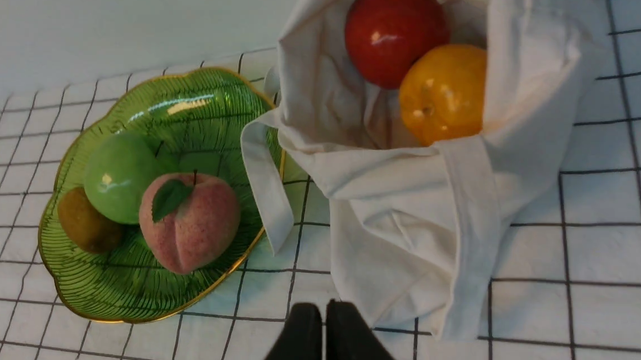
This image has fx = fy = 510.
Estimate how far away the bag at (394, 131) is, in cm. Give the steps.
Real size ≈ 20.4 cm
Edge pixels: (279, 86), (546, 191)
Size in pixels = √((546 - 279)² + (191 - 86)²) = 287 px
Distance = focal length · real size / size in pixels = 510 · 20.4 / 287 = 36.3 cm
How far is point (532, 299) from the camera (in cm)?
35.8
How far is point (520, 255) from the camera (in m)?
0.372
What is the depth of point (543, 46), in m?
0.319
